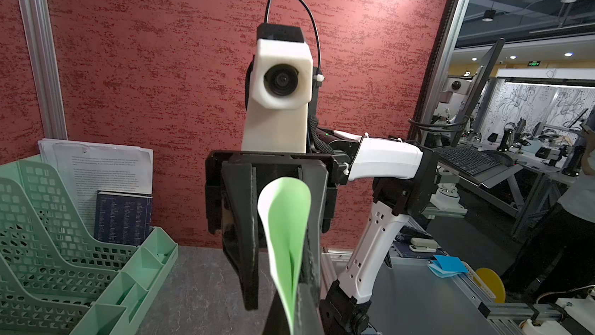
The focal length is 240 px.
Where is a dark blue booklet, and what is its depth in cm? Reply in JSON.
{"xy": [123, 209], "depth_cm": 63.3}
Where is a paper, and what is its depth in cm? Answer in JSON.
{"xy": [94, 166], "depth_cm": 61.8}
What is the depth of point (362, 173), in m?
0.34
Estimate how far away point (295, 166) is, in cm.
16.8
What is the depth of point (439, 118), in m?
0.75
